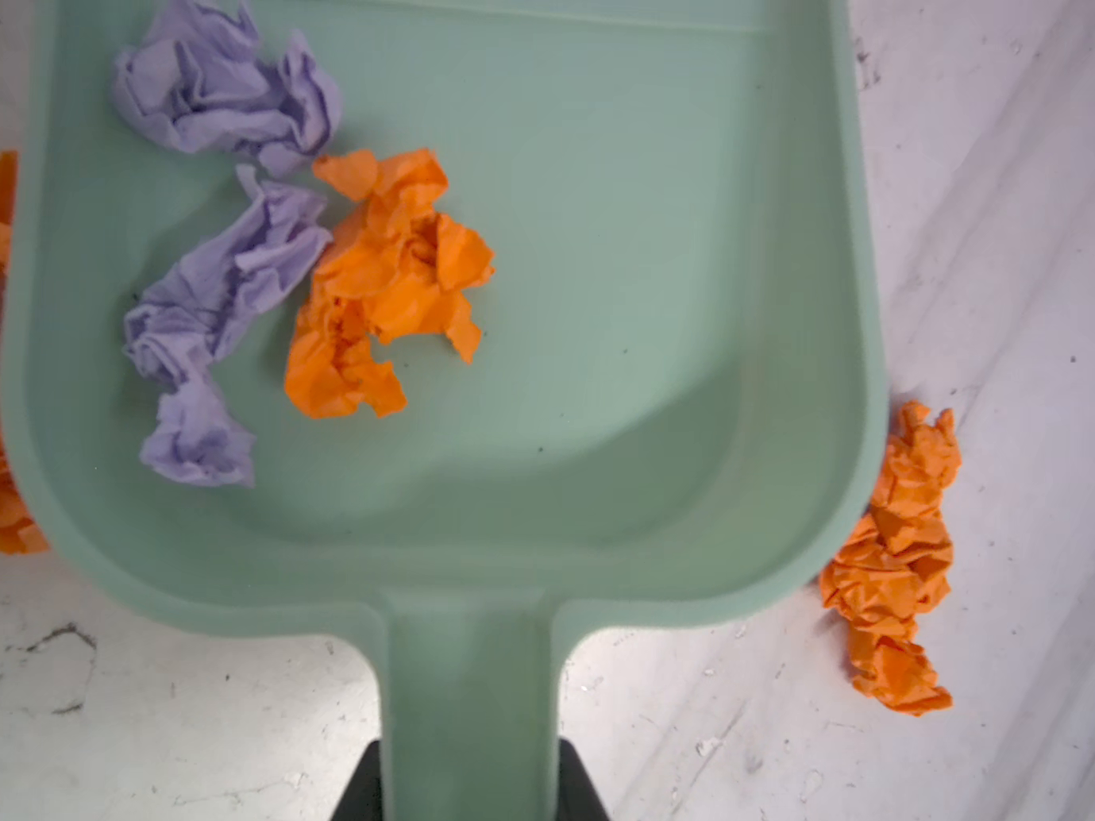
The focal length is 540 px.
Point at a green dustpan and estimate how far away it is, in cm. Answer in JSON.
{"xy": [631, 474], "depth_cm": 11.3}
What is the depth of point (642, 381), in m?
0.114
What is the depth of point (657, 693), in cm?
15.9
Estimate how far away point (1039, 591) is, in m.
0.183
